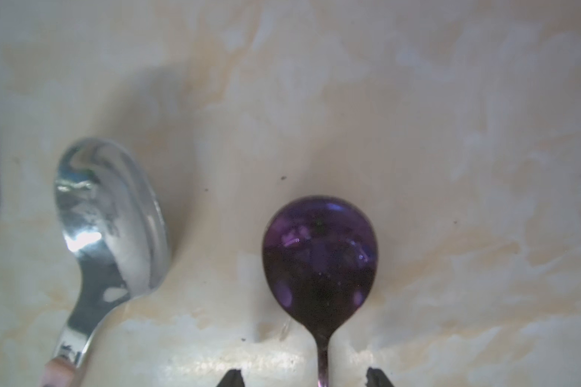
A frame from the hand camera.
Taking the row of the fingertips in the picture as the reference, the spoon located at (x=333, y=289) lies above it.
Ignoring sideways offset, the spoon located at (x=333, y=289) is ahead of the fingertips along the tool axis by 7 mm.
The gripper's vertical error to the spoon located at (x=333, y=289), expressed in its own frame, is 29 mm up.
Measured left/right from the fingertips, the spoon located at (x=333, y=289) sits 3 mm to the right.
